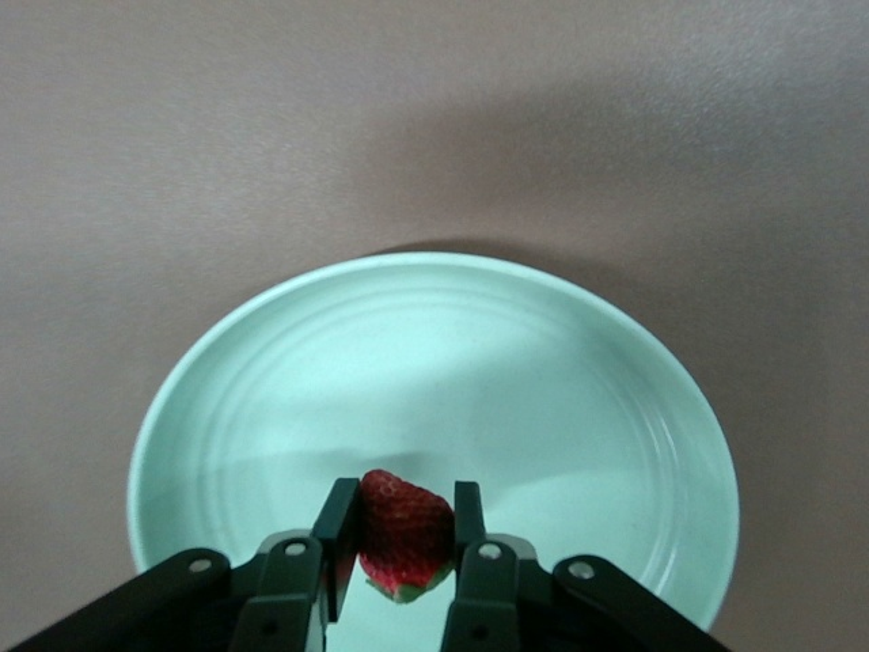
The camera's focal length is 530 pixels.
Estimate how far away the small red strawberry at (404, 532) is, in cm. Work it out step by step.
Actual size ≈ 3.3 cm
Opposite edges: (404, 481), (404, 603)
Size in pixels = 603 − 481 = 122 px
Distance = focal length × actual size ÷ size in pixels = 530 × 3.3 ÷ 122 = 14.3 cm
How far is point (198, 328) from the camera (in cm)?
17.8
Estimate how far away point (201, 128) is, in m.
0.159
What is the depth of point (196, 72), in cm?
15.5
